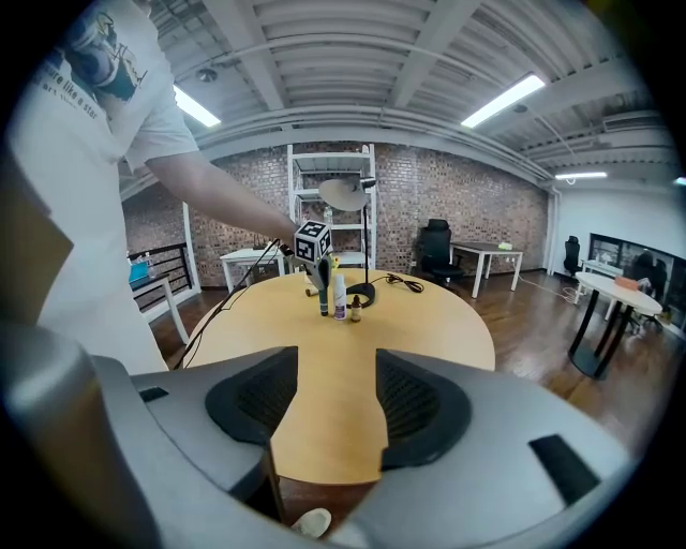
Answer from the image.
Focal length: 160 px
Does the camera see point column 363, row 265 from a shorter distance than point column 315, row 413? Write 1 for yes and 0 for no.
=> 0
Does the camera see point column 411, row 240 from a shorter distance than point column 322, row 406? Write 1 for yes and 0 for no.
=> 0
If you measured straight from point column 322, row 406 to point column 363, row 265 with a ruler, what would you get? Answer in a sentence.
=> The straight-line distance between point column 322, row 406 and point column 363, row 265 is 2.40 m.
How far is point column 407, row 231 from me, looking through this camera? Answer in a sentence.
=> In this image, the depth of point column 407, row 231 is roughly 2.53 m.
Please give distance of point column 389, row 160 from point column 474, row 290. Answer in a sentence.
=> Point column 389, row 160 and point column 474, row 290 sit about 2.42 m from each other.
